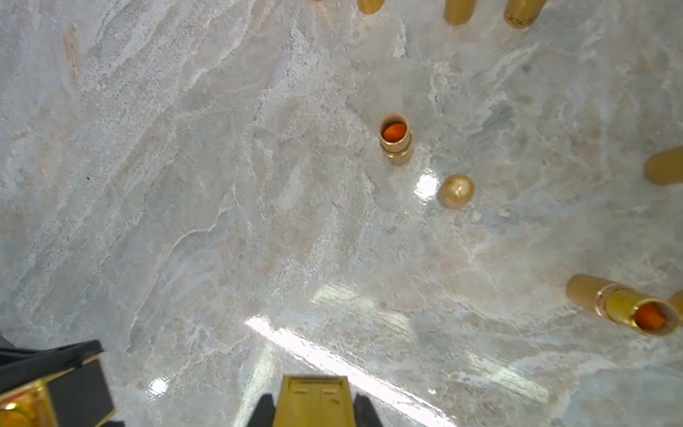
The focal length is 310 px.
Between the black-and-gold square cap @ [314, 412] and pixel [79, 220], the lens is nearest to the black-and-gold square cap @ [314, 412].
Pixel [642, 366] sits eight inches from the camera.
The z-distance from the camera to pixel [39, 196] is twelve inches.
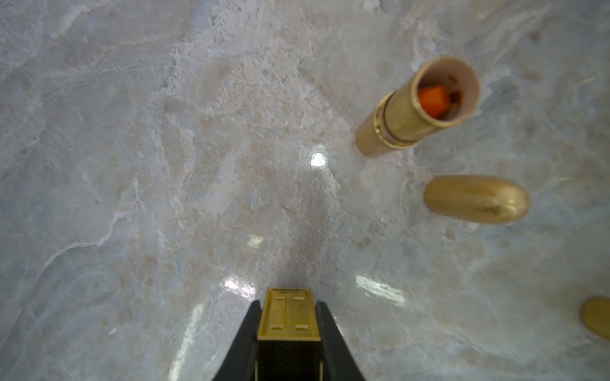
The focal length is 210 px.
Between the square gold lipstick cap @ [288, 313] and pixel [45, 362], the lens is nearest to the square gold lipstick cap @ [288, 313].
Pixel [143, 323] sits five inches from the camera.
The z-distance from the camera to pixel [425, 369] is four inches.
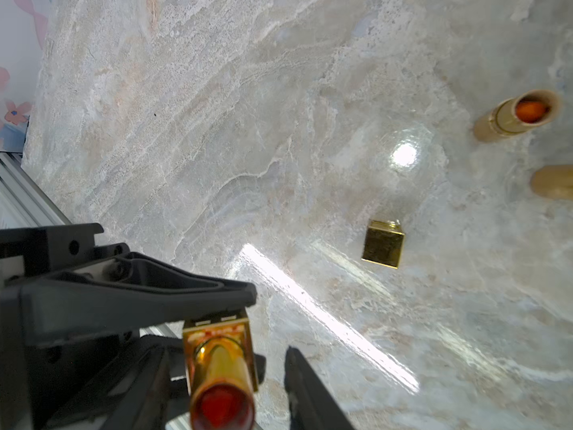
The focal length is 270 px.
Between pixel [135, 372] and the square gold cap @ [382, 244], the lens is nearest to pixel [135, 372].
Pixel [303, 128] sits ten inches from the camera.
The z-distance from the camera to pixel [406, 165] is nine inches.
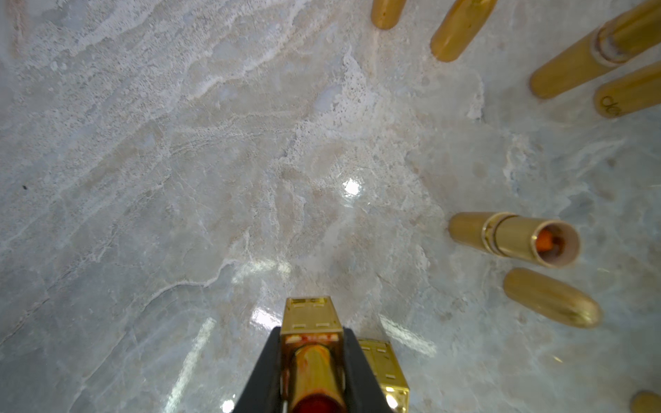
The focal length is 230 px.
Between the square gold lipstick @ [309, 317] and the square gold cap @ [384, 373], the lens is nearest to the square gold lipstick.
Pixel [523, 177] sits six inches from the camera.
The z-distance from the camera to pixel [272, 221] is six inches.
